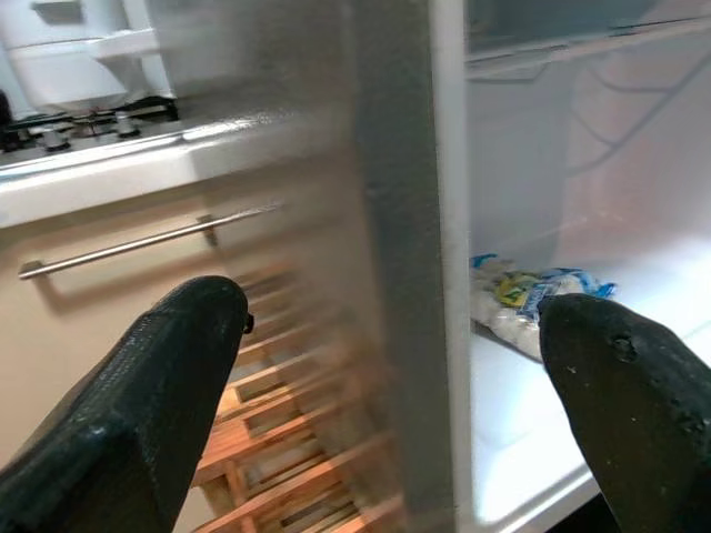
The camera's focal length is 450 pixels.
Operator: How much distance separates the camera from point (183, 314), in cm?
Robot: Depth: 7.6cm.
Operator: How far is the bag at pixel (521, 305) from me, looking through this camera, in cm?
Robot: That's 33.0cm.
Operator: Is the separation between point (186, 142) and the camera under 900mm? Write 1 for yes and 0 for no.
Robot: 1
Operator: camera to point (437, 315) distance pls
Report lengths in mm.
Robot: Depth: 143mm.
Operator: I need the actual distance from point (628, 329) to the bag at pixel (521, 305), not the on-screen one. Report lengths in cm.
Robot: It's about 26.8cm.
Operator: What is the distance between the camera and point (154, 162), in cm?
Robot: Roughly 48.4cm from the viewpoint.
